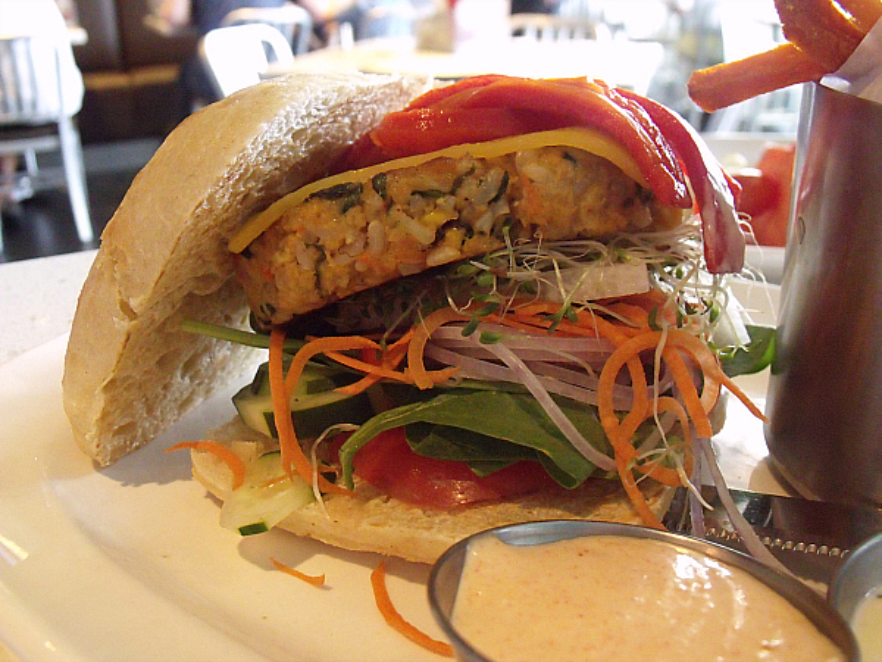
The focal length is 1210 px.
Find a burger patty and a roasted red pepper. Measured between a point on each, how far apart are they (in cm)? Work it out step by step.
Burger patty: at (435, 222), depth: about 26.7 cm
Roasted red pepper: at (562, 111), depth: about 26.4 cm
Gap in the image plane: about 3.7 cm
Depth gap = 26.7 - 26.4 = 0.3 cm
Straight-line distance = sqrt(gap in the image plane^2 + depth gap^2) = sqrt(3.7^2 + 0.3^2) = 3.7 cm
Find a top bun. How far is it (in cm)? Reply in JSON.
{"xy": [196, 255], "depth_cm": 27.5}
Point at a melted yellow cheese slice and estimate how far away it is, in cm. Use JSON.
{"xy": [459, 150], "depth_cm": 26.7}
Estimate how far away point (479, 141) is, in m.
0.271
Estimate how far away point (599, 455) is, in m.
0.268
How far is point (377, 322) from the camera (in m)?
0.298
